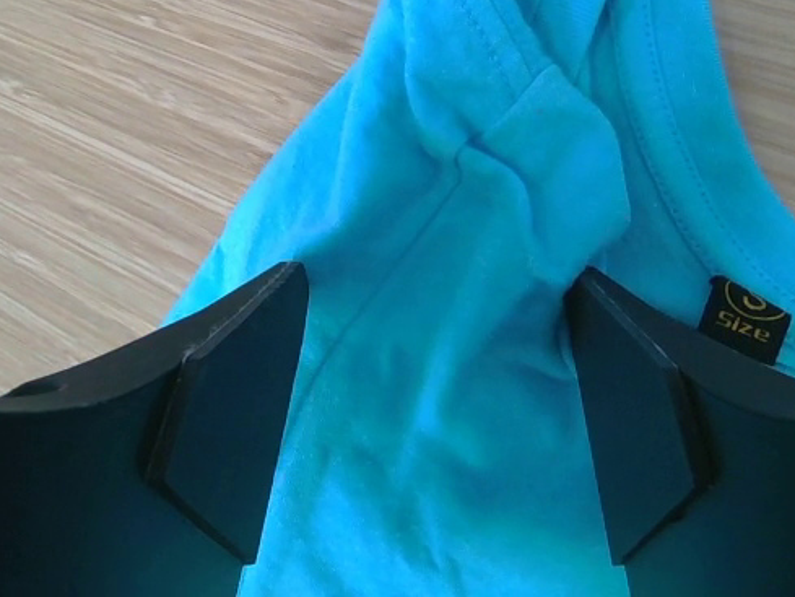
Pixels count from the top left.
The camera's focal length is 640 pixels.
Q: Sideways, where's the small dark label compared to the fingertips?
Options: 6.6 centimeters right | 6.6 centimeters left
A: 6.6 centimeters right
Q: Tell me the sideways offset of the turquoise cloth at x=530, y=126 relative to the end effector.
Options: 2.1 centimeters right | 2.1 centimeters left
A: 2.1 centimeters right
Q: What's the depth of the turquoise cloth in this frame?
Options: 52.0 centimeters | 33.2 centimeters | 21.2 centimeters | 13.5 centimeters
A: 13.5 centimeters
